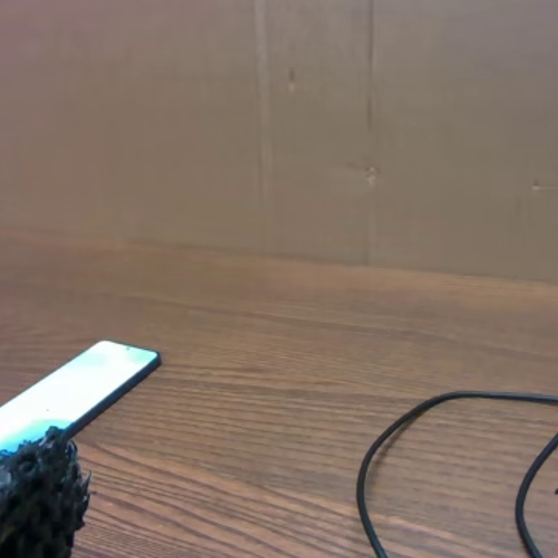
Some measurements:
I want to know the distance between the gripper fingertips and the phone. roughly 37.8 cm
